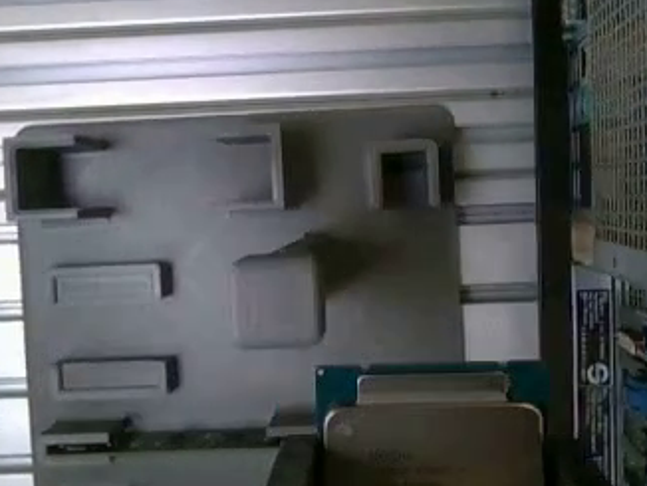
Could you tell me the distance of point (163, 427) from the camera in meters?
0.391

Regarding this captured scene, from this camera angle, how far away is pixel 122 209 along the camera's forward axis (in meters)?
0.387

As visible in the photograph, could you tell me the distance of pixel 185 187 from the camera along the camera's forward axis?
1.258 ft

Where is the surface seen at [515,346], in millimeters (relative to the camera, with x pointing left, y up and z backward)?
(-94, -51, -381)

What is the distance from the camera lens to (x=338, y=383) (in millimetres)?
149

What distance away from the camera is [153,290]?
0.377 metres

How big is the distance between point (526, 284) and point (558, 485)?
0.257 m

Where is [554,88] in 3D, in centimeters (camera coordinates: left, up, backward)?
(-10.7, 7.2, -35.3)

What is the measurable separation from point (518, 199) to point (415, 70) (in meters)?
0.081

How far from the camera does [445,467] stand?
136 mm

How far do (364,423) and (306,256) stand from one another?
10.9cm

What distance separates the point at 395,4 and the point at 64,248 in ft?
0.659

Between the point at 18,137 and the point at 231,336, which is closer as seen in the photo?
the point at 18,137

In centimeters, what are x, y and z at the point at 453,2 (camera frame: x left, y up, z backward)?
(-6.3, 11.7, -37.3)

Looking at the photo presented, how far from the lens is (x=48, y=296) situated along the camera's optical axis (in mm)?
390

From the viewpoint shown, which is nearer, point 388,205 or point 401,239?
point 388,205

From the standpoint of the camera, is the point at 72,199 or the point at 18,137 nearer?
the point at 18,137

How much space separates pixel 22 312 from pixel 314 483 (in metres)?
0.299

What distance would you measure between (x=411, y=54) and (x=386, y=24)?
0.75 inches

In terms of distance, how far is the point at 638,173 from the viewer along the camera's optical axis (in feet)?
0.835

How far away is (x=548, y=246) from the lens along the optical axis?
1.185ft
